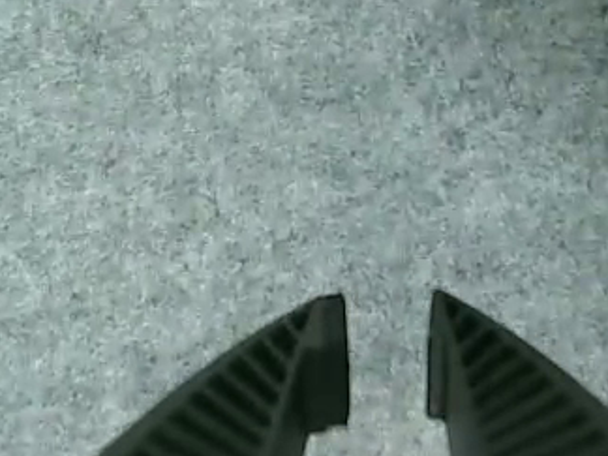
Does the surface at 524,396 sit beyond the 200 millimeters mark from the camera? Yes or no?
no
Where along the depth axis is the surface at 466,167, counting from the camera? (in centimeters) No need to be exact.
24
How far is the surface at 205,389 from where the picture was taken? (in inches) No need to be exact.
4
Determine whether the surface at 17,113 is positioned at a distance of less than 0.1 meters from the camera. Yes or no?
no
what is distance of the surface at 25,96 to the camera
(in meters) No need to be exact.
0.27
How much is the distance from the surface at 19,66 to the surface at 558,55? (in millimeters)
160
